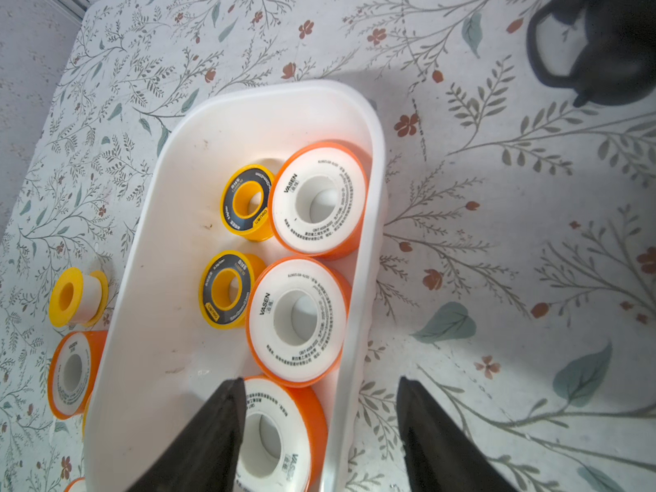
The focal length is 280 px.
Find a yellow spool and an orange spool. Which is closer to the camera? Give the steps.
Yellow spool: at (250, 181), depth ~ 21.8 cm
Orange spool: at (81, 347), depth ~ 26.4 cm
Comparison: 21.8 < 26.4
Closer: yellow spool
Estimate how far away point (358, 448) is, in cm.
16.4
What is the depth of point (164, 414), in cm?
20.2
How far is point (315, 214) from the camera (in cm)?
18.8
